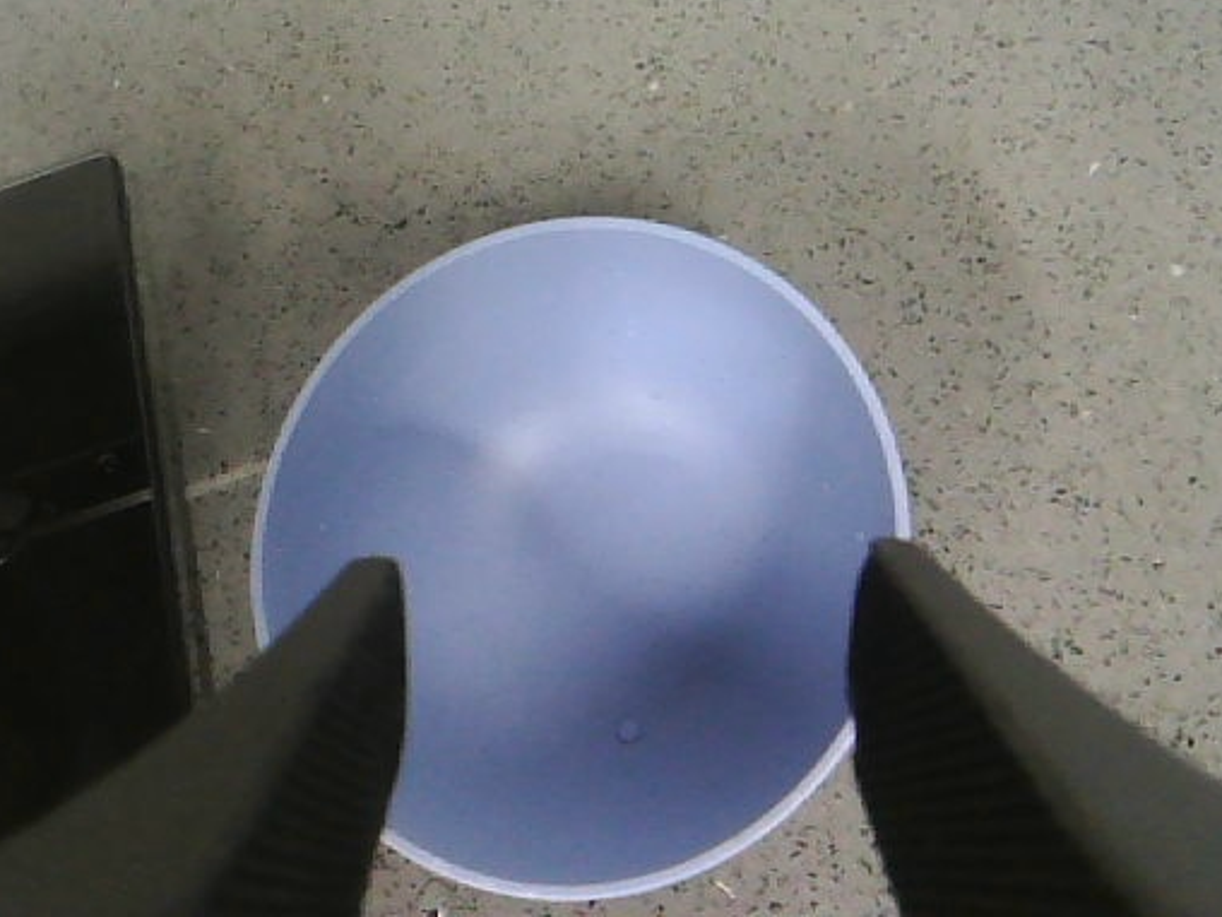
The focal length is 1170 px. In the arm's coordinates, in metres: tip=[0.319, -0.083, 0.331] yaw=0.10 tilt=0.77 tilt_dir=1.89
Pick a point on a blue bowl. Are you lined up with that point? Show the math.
Blue bowl: pixel (614, 446)
Where the gripper would land if it went straight down: (795, 721)
Error right in the picture ≈ -0.049 m
Error up in the picture ≈ 0.077 m
Picture right, in the arm's axes = (cos(yaw), sin(yaw)) = (cos(0.10), sin(0.10)) = (0.995, 0.100)
Picture up, in the arm's axes = (-sin(yaw), cos(yaw)) = (-0.100, 0.995)
Move = error right · picture right + error up · picture up = -0.049 · (0.995, 0.100) + 0.077 · (-0.100, 0.995) = (-0.056, 0.072) m
New position = tip + move = (0.319, -0.083) + (-0.056, 0.072) = (0.263, -0.011) m
Distance to move = √((-0.056)² + 0.072²) = 0.091 m
Lined up (within 0.02 m)? 0.091 ≥ 0.02, so no
